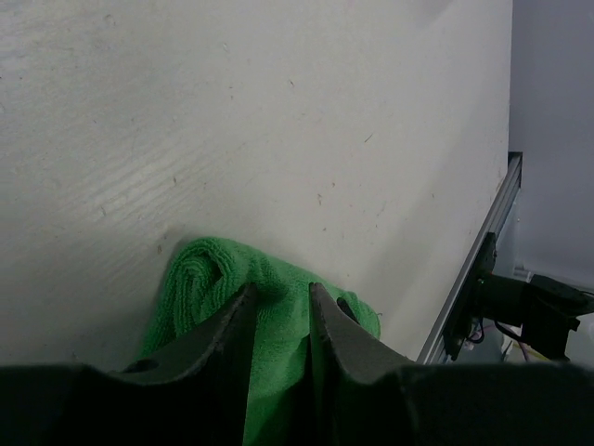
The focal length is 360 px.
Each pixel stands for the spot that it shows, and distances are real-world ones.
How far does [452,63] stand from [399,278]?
207 mm

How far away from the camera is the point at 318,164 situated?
0.676 ft

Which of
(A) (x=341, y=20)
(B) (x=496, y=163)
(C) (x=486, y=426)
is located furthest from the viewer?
(B) (x=496, y=163)

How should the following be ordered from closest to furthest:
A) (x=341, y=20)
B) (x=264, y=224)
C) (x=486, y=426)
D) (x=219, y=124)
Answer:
(x=486, y=426) < (x=219, y=124) < (x=264, y=224) < (x=341, y=20)

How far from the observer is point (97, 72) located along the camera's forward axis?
111mm

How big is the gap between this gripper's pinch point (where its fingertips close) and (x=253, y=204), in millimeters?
45

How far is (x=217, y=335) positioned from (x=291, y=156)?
0.117 m

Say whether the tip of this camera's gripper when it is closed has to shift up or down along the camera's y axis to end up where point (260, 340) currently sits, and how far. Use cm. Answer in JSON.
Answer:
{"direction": "down", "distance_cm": 2.7}

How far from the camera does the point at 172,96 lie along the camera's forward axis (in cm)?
13.1

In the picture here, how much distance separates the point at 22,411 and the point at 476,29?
0.459 m

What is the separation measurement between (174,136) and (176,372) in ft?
0.314

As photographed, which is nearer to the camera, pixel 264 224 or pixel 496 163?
pixel 264 224

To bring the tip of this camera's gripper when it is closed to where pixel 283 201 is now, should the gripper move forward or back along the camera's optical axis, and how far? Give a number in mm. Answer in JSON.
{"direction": "forward", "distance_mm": 40}

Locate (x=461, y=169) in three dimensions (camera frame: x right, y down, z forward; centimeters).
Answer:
(18.2, -6.5, 41.3)

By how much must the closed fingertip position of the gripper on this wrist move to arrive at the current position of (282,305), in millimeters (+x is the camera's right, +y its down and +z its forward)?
(-1, 11, 16)

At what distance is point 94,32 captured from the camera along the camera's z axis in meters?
0.109

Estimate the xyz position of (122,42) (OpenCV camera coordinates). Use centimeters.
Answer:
(-5.8, -5.9, 11.6)

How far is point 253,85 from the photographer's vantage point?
6.29 inches

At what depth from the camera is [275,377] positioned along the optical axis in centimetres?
17.6

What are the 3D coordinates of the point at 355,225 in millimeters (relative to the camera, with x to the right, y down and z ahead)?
(36, 0, 249)

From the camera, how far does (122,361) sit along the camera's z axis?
0.133 m

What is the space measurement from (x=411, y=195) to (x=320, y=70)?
15.9cm

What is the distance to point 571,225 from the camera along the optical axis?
686mm

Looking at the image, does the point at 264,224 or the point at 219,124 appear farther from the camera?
the point at 264,224

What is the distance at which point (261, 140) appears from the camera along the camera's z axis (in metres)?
0.169

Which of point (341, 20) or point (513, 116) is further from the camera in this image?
point (513, 116)

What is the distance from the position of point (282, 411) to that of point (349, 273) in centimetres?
10.0
